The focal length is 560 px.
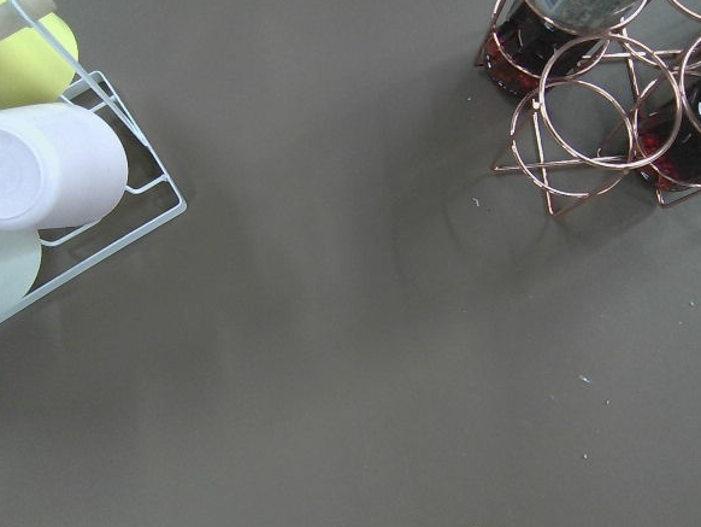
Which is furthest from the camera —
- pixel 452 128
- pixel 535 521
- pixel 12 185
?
pixel 452 128

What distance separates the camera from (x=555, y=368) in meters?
0.420

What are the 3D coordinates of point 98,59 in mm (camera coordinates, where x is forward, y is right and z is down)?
(454, -204, -165)

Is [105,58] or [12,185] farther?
[105,58]

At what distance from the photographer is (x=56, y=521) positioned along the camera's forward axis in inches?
15.56

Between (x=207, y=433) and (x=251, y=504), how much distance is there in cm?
5.9

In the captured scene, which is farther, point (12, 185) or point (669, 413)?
point (669, 413)

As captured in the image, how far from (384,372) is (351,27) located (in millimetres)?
281

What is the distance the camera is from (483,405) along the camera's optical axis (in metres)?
0.414

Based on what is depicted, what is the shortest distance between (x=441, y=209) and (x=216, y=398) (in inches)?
8.79

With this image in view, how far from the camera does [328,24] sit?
1.520 ft

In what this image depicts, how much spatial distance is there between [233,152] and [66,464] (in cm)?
26.1

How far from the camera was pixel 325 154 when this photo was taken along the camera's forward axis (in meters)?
0.445

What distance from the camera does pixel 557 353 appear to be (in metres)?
0.422

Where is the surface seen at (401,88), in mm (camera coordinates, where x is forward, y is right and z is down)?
(455, 42, -142)

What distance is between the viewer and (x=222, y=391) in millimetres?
413

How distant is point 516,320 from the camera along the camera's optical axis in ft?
1.397

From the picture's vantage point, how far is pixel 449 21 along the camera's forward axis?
466mm

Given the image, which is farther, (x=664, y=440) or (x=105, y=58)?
(x=105, y=58)

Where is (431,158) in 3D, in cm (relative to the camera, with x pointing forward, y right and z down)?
(44.6, 6.5, -8.3)

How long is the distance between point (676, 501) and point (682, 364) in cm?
9.9

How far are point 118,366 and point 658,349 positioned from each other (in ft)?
1.330

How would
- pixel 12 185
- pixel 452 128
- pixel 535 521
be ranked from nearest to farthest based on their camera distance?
pixel 12 185 < pixel 535 521 < pixel 452 128
